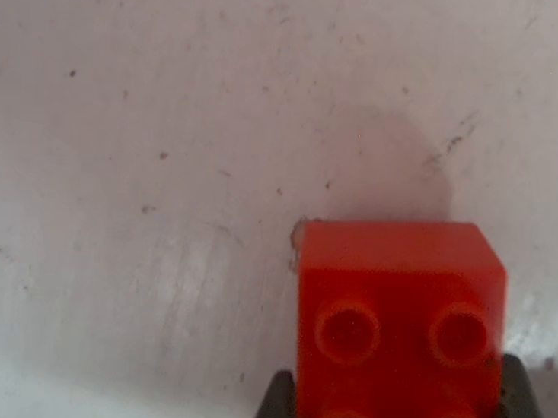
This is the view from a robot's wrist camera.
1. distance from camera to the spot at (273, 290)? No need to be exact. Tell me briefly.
The estimated depth of the spot at (273, 290) from the camera is 11 centimetres.
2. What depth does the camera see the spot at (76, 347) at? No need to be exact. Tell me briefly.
The camera is separated from the spot at (76, 347) by 12 centimetres.
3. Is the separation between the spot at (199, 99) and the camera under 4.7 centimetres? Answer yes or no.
no
